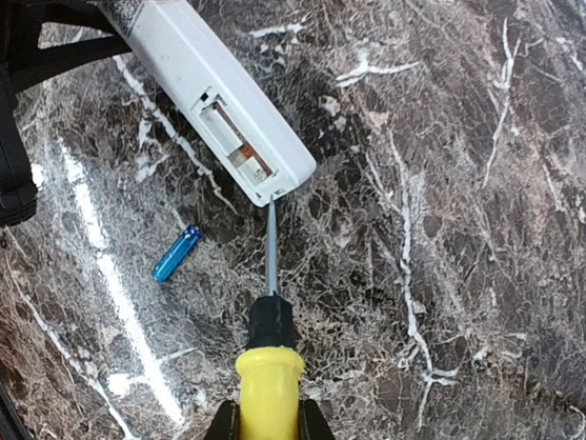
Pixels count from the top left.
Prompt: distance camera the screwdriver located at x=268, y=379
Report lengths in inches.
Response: 3.3

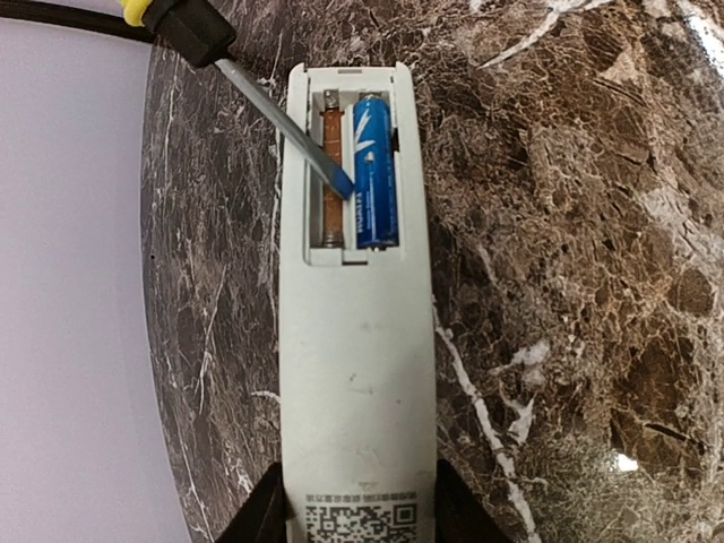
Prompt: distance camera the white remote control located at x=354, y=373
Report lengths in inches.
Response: 3.2

